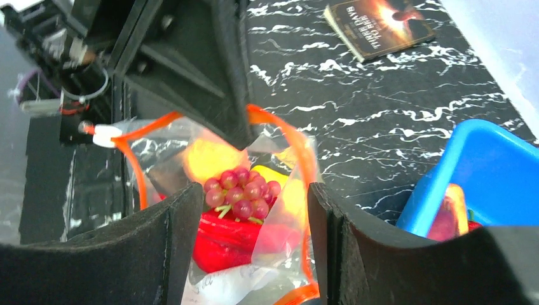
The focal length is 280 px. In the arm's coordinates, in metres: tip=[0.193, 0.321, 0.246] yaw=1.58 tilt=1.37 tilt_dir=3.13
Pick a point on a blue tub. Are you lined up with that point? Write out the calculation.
Blue tub: pixel (489, 161)
Where the gripper would land, going straight down: (242, 234)
Gap right in the picture ~ 0.318 m
Gap up in the picture ~ 0.101 m
Picture right, in the arm's axes = (cos(yaw), sin(yaw)) = (cos(1.58), sin(1.58)) = (-0.009, 1.000)
Picture up, in the arm's axes = (-sin(yaw), cos(yaw)) = (-1.000, -0.009)
Move = gap right * picture right + gap up * picture up = 0.318 * (-0.009, 1.000) + 0.101 * (-1.000, -0.009) = (-0.104, 0.317) m
New position = tip + move = (0.193, 0.321) + (-0.104, 0.317) = (0.089, 0.638) m
Distance to move = sqrt((-0.104)**2 + 0.317**2) = 0.334 m
Lined up (within 0.02 m)? 0.334 >= 0.02, so no
